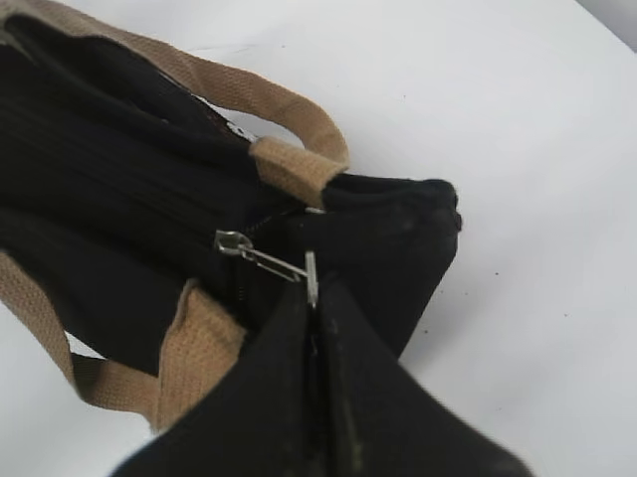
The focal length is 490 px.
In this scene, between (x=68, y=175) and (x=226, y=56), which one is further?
(x=226, y=56)

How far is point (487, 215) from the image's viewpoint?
0.32 m

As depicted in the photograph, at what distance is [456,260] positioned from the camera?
12.35 inches

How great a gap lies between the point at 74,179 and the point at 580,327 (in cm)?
28.6

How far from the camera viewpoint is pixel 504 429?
11.32 inches

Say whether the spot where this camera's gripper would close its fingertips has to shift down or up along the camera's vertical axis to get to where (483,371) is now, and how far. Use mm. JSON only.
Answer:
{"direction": "down", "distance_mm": 66}

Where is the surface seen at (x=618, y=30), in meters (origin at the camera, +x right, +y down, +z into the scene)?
(0.220, -0.141, 0.364)

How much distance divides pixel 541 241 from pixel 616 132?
0.09m

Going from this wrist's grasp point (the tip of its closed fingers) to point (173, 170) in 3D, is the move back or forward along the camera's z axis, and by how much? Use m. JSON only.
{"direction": "forward", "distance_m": 0.030}

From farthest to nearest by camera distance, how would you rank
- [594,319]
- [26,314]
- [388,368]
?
[594,319], [26,314], [388,368]

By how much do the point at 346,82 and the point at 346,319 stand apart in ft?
0.93

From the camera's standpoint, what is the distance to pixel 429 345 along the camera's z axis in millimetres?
302

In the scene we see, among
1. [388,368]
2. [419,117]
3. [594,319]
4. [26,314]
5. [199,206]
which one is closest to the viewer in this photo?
[388,368]

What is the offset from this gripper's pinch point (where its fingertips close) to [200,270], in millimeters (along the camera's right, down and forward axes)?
(-36, -10, 31)

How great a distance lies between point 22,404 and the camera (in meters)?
0.31

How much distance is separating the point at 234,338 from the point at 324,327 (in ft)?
0.18

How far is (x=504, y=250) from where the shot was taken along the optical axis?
0.31 m

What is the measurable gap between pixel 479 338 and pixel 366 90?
0.18 metres

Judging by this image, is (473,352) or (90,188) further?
(473,352)

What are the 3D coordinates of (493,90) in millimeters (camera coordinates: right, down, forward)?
(120, -91, 343)

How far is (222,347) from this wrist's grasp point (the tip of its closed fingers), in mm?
39

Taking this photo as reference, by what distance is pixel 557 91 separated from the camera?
33.9 cm

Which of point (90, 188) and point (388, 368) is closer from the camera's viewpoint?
point (388, 368)

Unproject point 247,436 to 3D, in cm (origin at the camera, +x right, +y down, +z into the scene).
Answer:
(-0.9, 2.7, 6.2)

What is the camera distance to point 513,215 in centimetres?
31.9

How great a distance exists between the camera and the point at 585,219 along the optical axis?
0.32 metres

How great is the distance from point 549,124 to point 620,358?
0.506 feet
